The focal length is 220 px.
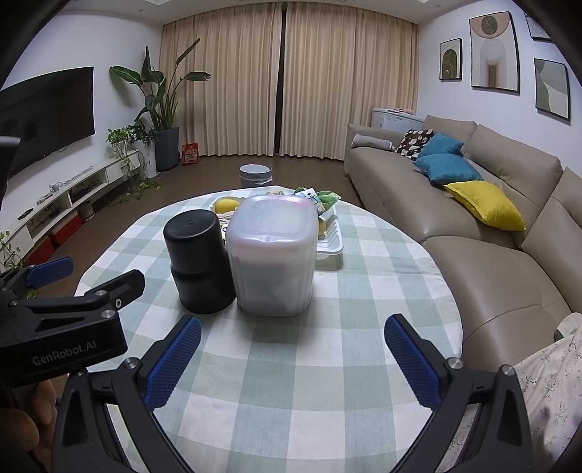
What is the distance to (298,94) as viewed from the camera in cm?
225.0

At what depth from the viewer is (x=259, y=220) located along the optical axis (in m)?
0.226

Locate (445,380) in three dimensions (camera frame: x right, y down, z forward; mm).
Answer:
(55, 46, 56)

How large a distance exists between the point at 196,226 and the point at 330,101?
9.257 feet

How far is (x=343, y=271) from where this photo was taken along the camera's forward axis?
0.350 m

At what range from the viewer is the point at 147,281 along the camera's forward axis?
305 mm

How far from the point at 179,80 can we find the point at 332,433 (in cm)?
315.0

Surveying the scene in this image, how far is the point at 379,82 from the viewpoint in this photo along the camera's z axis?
2.020 m

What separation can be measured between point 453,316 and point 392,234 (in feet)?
0.764

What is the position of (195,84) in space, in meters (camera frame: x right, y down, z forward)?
(-1.266, -2.226, 2.128)

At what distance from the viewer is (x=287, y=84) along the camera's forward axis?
2.172 meters

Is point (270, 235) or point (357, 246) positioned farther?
point (357, 246)

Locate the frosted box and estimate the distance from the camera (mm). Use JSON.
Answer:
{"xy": [273, 255], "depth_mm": 204}

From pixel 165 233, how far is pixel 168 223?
0.65 inches

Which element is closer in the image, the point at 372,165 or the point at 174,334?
the point at 174,334

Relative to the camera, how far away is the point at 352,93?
85.44 inches

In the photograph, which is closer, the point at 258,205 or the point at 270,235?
the point at 270,235

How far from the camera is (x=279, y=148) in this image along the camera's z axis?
2711 mm
